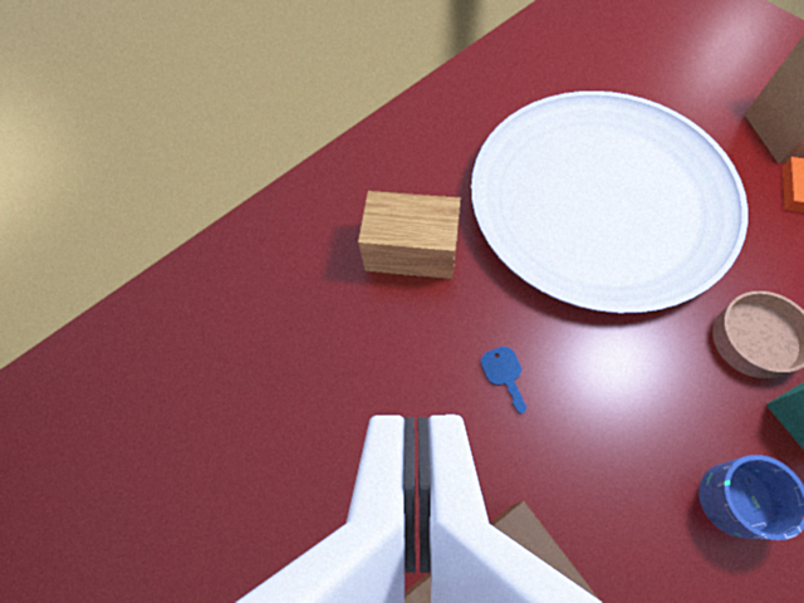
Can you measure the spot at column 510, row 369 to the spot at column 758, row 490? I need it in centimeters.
18 centimeters.
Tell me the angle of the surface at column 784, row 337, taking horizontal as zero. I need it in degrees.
0°.
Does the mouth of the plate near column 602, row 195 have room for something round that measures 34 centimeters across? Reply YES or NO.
NO.
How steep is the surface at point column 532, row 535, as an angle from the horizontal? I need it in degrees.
0°.
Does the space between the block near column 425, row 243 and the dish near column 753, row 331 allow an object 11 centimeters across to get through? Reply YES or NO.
YES.
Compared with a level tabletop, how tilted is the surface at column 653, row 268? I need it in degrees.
0°.
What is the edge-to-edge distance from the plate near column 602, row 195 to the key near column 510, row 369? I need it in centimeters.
5 centimeters.
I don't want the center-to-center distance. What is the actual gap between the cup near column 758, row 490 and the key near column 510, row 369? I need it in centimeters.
12 centimeters.
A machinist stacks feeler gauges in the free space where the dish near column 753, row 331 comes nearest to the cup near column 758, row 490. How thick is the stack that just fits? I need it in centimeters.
7 centimeters.
